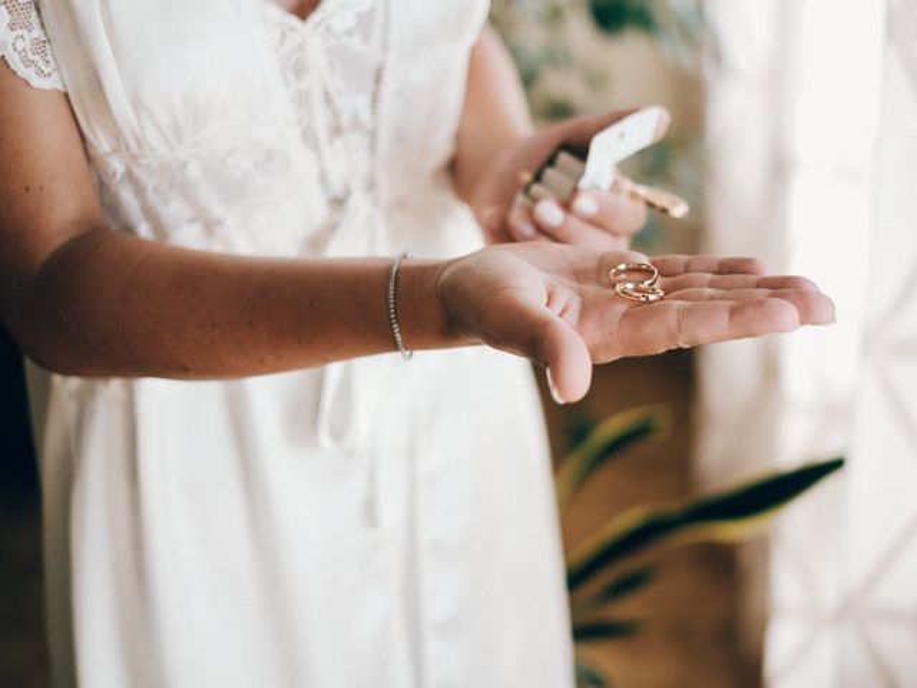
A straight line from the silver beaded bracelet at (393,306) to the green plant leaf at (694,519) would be 18.1 inches long.
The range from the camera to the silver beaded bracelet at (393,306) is 23.8 inches.
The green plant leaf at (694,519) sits 39.0 inches from the camera.
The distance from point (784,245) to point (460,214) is 19.3 inches.
